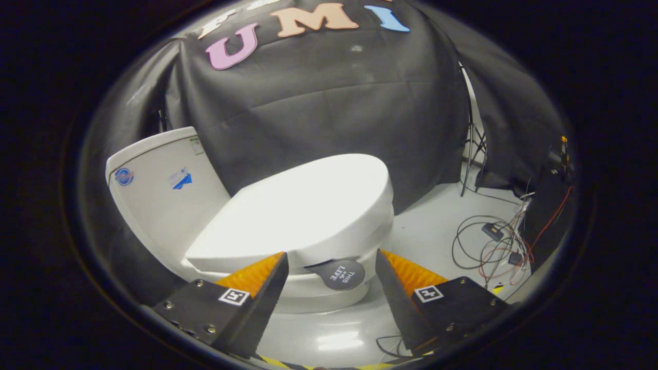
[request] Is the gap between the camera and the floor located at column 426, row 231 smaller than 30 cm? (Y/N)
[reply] N
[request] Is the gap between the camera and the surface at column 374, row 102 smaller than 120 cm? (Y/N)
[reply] Y
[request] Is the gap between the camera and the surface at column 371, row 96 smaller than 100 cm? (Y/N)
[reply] Y
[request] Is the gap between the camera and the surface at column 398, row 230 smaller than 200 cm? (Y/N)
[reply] Y
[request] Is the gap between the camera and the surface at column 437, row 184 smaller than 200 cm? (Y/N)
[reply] Y
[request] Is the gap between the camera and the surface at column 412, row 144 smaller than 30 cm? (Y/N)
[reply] N
